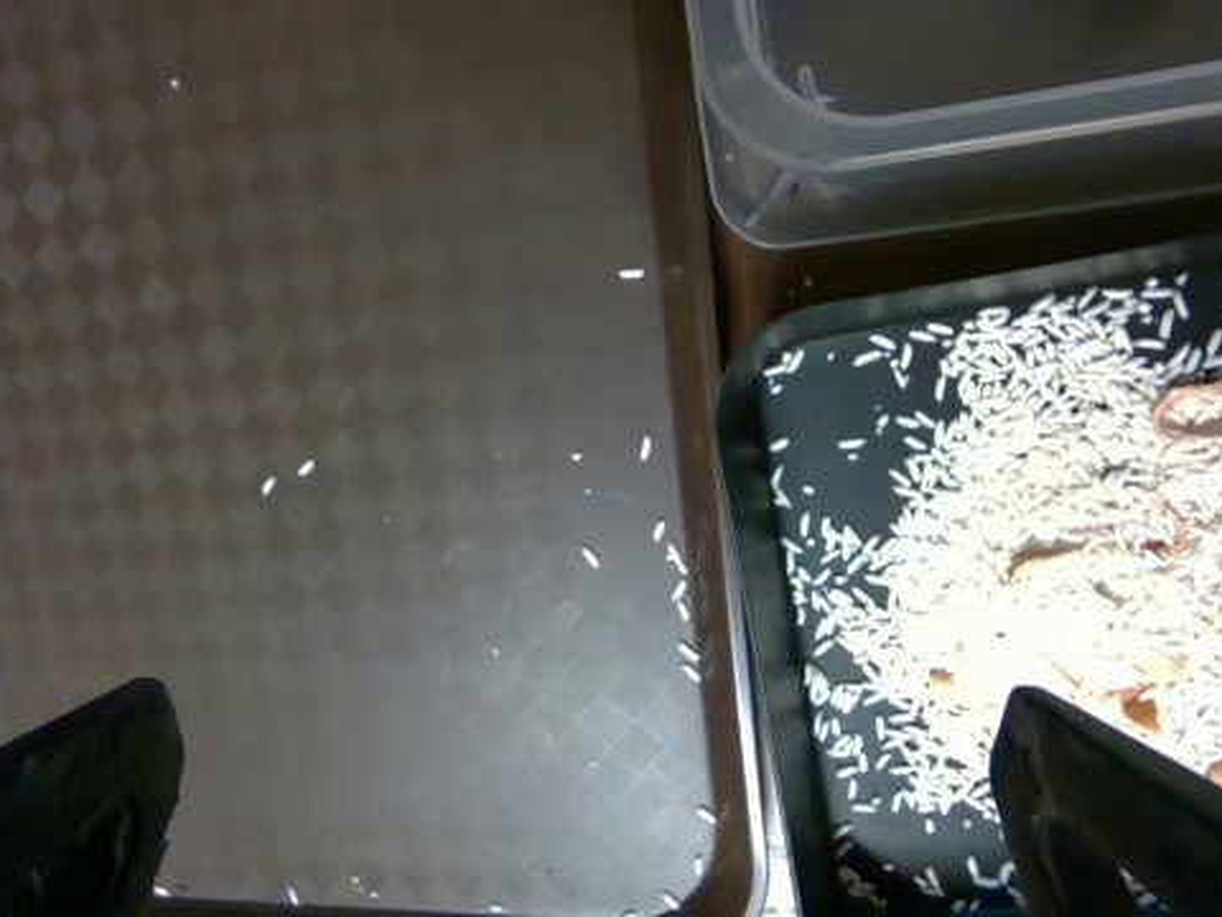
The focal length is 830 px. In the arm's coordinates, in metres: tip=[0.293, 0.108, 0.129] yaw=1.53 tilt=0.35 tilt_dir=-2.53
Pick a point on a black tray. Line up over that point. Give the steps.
Black tray: at (762, 416)
Going straight down, the gripper lands at: (685, 509)
Gap right in the image: about 0.020 m
Gap up in the image: about 0.026 m
Image right, in the arm's axes = (cos(yaw), sin(yaw)) = (cos(1.53), sin(1.53)) = (0.041, 0.999)
Image up, in the arm's axes = (-sin(yaw), cos(yaw)) = (-0.999, 0.041)
Move = gap right * image right + gap up * image up = 0.020 * (0.041, 0.999) + 0.026 * (-0.999, 0.041) = (-0.025, 0.021) m
Goal = tip + move = (0.293, 0.108) + (-0.025, 0.021) = (0.268, 0.129) m
Length of the move = sqrt((-0.025)^2 + 0.021^2) = 0.033 m
Lined up before moving (within 0.02 m)? 0.033 >= 0.02, so no
